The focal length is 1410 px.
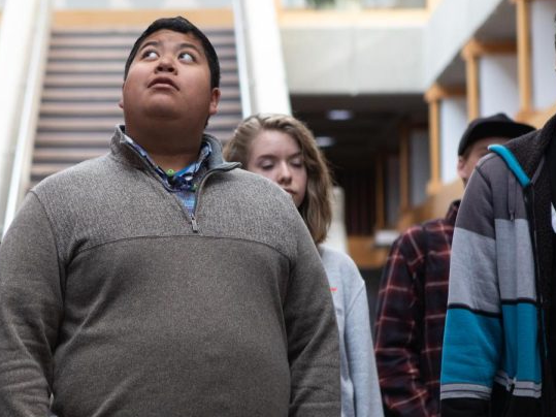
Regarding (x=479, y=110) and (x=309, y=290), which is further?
(x=479, y=110)

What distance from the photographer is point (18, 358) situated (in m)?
2.68

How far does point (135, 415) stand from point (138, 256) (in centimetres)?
31

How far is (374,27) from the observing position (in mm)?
18636

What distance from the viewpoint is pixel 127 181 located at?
9.37 feet

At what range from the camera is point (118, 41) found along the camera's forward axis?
1585 cm

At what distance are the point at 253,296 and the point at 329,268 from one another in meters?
1.27

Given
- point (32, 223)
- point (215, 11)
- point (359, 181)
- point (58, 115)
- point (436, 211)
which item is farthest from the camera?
point (359, 181)

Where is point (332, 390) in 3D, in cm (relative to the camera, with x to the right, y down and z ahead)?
(11, 38, 296)

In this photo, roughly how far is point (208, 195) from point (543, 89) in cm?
1159

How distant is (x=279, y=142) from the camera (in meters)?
4.03

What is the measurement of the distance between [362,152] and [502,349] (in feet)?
68.4

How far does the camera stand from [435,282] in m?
4.75

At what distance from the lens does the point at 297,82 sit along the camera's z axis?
18533 millimetres

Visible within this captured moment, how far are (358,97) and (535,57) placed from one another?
5411 millimetres

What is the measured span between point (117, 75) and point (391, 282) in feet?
34.5

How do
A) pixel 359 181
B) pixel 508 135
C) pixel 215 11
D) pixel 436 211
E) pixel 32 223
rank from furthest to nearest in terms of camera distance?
pixel 359 181
pixel 215 11
pixel 436 211
pixel 508 135
pixel 32 223

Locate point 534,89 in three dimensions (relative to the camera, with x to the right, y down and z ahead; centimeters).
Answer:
(253, -118, 1426)

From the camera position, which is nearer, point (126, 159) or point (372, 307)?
point (126, 159)

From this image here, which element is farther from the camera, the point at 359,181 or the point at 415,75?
the point at 359,181

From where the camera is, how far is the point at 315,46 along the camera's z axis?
1853cm

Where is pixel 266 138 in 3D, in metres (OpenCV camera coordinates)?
(-0.03, -0.20, 4.06)

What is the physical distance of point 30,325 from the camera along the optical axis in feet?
8.94
